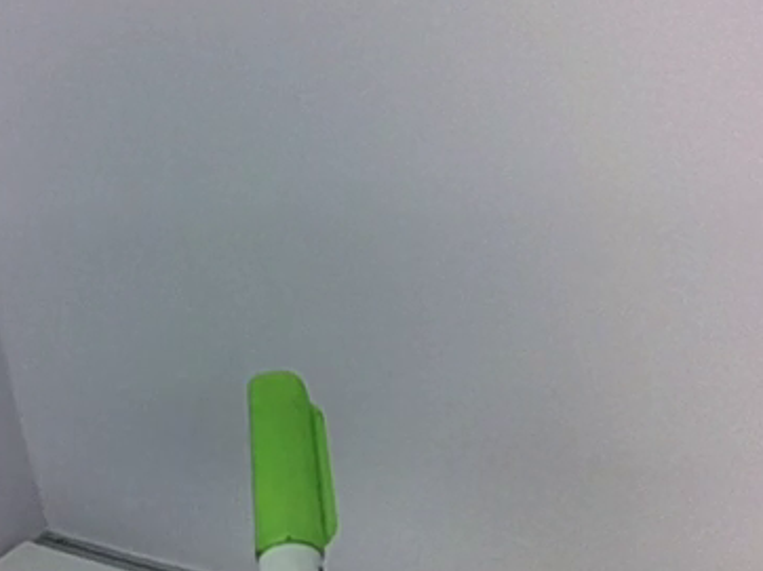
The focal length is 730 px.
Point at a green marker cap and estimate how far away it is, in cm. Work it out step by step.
Position in the image: (289, 437)
Opposite edges: (253, 464), (327, 460)
Size in pixels = sqrt((327 - 253)^2 + (464 - 460)^2) = 74 px
True size ≈ 1.3 cm
Distance from the camera = focal length * true size / size in pixels = 730 * 1.3 / 74 = 12.8 cm
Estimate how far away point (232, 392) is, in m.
0.727
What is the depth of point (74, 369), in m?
0.830
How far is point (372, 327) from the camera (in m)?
0.638
